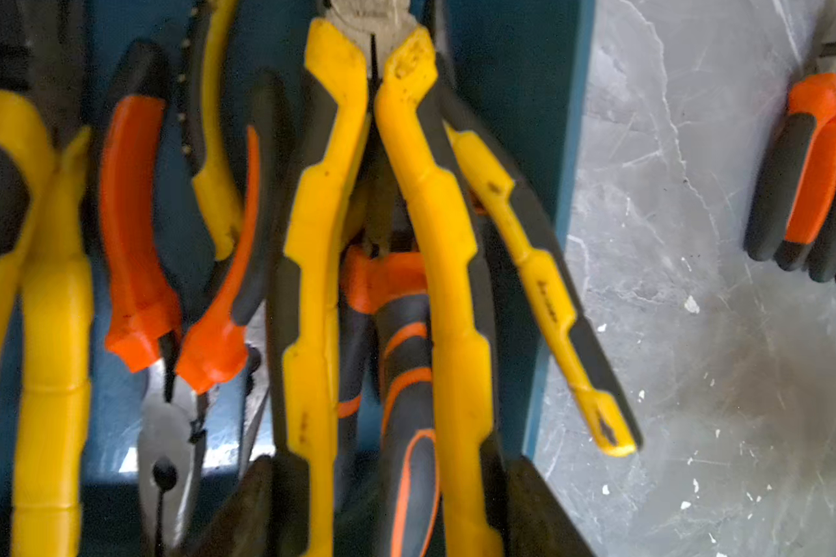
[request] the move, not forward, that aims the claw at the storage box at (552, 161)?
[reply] right: 4.6 centimeters, then up: 5.1 centimeters
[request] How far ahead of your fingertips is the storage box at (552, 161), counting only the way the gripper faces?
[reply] 5.2 centimeters
